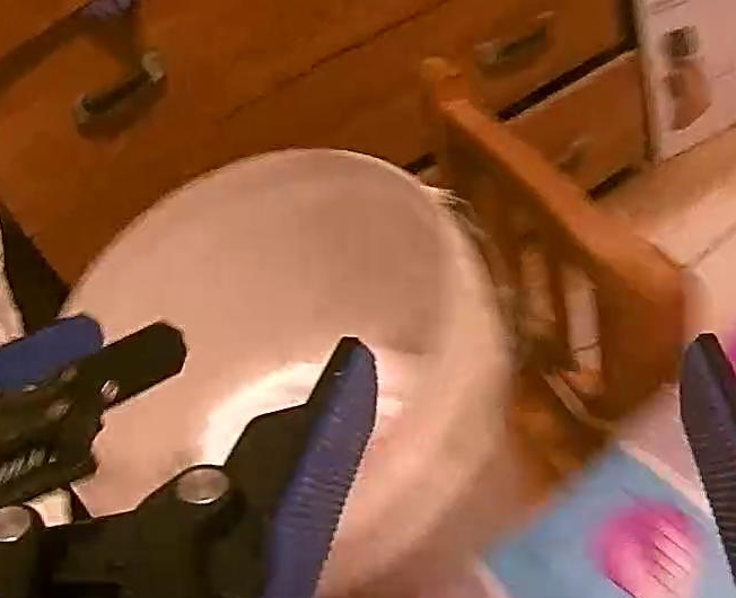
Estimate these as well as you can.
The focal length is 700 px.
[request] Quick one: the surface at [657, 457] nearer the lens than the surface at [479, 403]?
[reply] yes
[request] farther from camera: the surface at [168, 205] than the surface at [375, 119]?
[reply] no
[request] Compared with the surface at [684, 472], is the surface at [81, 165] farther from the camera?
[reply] yes
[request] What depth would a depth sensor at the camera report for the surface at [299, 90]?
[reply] 0.709 m
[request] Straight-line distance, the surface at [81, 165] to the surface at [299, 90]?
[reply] 0.244 m
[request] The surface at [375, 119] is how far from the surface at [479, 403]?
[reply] 0.530 m
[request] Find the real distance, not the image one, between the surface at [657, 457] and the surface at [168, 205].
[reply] 0.311 m
